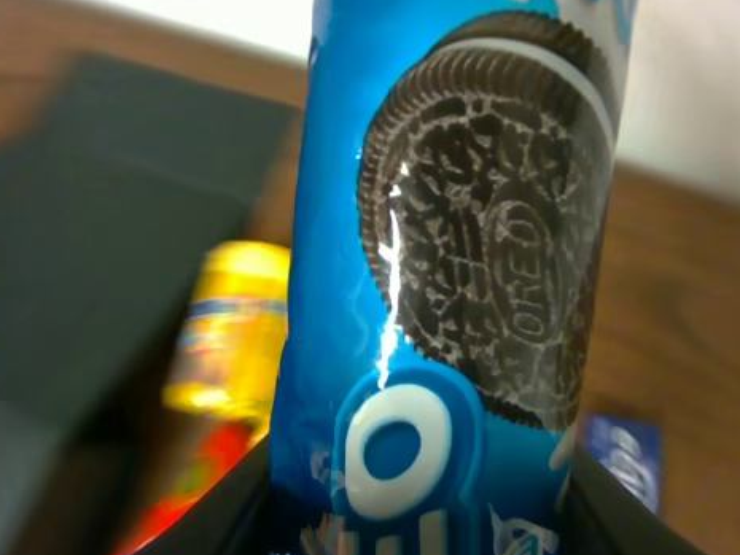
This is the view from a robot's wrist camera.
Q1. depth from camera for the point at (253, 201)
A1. 359 millimeters

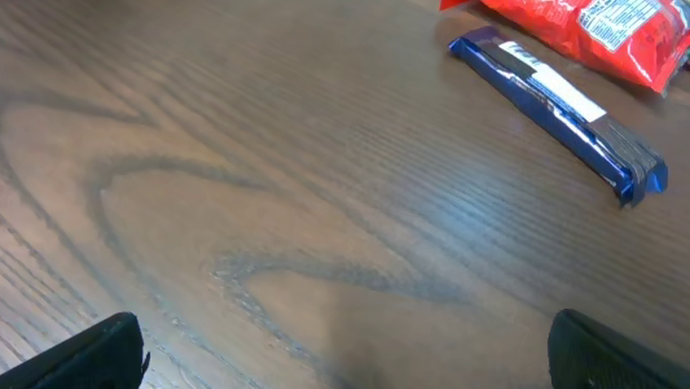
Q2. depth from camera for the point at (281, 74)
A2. 265 millimeters

